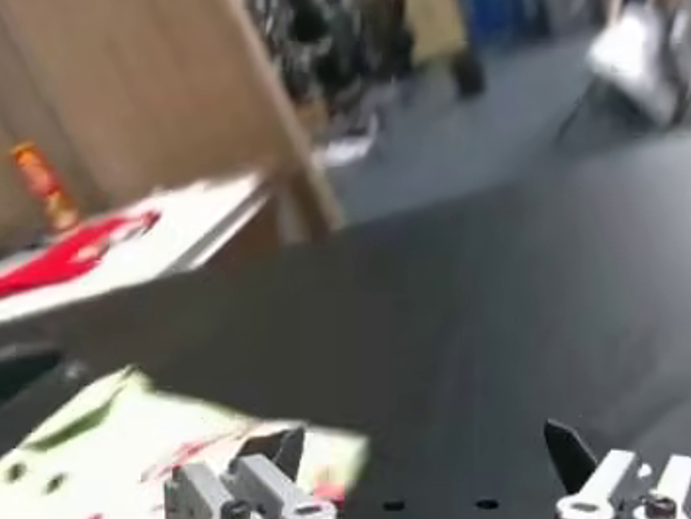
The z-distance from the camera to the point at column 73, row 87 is 1.58 metres.
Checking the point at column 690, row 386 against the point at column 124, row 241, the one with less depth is the point at column 690, row 386.
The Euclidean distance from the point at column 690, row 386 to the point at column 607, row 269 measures 0.19 metres.
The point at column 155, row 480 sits 0.40 metres from the camera.
